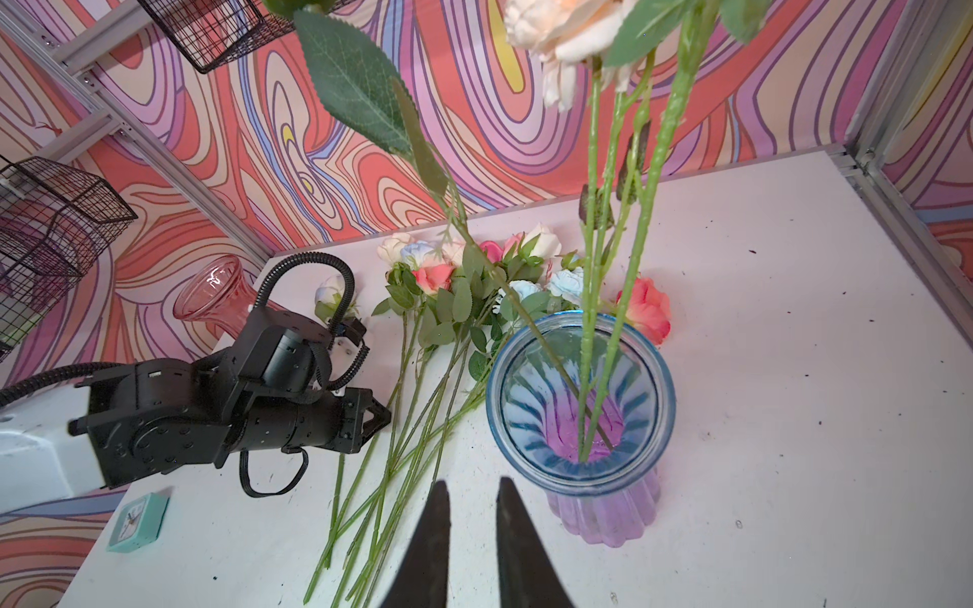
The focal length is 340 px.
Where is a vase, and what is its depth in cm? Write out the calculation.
Position in the image: (603, 492)
Opposite edges: (486, 408), (667, 442)
Apparent size = √((667 - 486)² + (442 - 408)²) = 184 px
True size ≈ 9.3 cm
Distance = focal length × true size / apparent size = 340 × 9.3 / 184 = 17.2 cm
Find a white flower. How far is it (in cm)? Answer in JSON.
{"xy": [390, 250], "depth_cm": 61.3}
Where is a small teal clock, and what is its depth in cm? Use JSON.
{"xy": [140, 518], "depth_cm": 51.2}
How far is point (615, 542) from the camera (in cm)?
29.1
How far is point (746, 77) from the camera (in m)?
0.46
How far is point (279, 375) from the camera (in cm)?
29.1
